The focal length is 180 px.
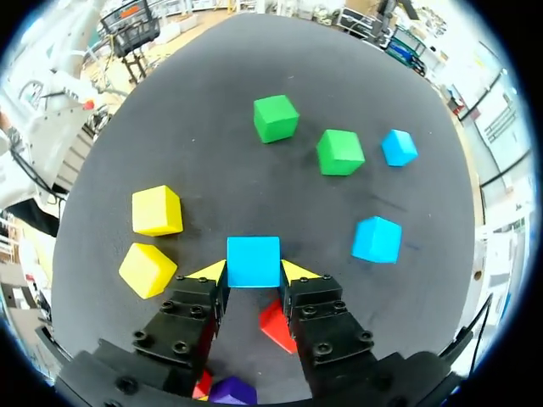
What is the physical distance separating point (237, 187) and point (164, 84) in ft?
0.643

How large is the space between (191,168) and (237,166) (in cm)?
4.1

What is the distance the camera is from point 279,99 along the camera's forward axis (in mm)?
140

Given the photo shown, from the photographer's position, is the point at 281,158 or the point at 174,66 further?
the point at 174,66

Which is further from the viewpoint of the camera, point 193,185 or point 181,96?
point 181,96

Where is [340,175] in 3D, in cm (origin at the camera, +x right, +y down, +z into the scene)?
(7.3, -2.1, 15.1)

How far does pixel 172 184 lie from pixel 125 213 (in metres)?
0.058

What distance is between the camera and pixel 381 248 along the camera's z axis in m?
0.105

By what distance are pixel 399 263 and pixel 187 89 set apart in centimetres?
30.8

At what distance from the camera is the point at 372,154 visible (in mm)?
162

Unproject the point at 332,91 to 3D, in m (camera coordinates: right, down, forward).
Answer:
(0.092, -0.137, 0.188)

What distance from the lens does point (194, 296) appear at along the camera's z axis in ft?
0.218

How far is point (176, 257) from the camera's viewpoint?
0.127 metres

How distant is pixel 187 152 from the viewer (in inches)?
6.09

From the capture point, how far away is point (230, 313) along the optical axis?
116 millimetres

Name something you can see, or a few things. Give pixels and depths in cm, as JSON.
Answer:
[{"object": "blue cube", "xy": [253, 260], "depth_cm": 9.9}]

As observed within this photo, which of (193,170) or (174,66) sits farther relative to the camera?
(174,66)

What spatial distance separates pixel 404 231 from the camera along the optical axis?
0.137 meters
